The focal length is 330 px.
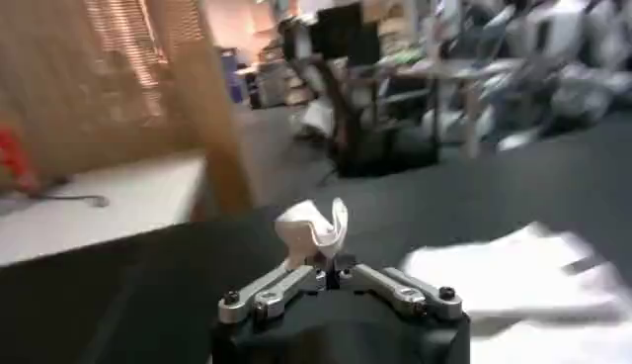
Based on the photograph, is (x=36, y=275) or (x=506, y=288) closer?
(x=506, y=288)

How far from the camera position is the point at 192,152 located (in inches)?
45.39

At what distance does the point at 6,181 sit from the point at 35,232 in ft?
2.064

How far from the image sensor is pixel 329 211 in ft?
1.859

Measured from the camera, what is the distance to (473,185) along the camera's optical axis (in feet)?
1.874

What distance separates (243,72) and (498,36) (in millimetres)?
5762

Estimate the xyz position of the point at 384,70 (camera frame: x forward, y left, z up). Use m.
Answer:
(2.272, -0.475, 0.803)

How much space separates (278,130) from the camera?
4701 mm

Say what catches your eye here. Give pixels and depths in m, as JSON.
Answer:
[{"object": "shirt", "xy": [533, 288], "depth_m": 0.330}]

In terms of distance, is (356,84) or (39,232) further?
(356,84)

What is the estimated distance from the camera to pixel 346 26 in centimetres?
212.5

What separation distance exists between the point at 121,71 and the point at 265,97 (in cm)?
543.0

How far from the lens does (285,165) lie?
129.99 inches

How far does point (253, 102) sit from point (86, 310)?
6550 millimetres

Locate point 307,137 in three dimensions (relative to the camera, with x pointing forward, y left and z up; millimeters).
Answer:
(4067, 112, 595)

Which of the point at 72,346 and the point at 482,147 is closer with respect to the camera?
the point at 72,346

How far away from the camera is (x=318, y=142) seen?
3.794m

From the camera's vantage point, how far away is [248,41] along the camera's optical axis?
6463mm
